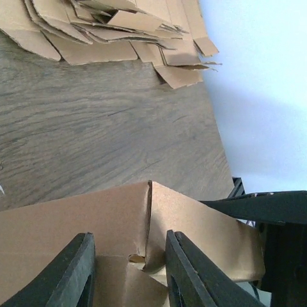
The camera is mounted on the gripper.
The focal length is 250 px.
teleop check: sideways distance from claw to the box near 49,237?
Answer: 4.2 cm left
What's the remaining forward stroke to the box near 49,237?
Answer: approximately 2.9 cm
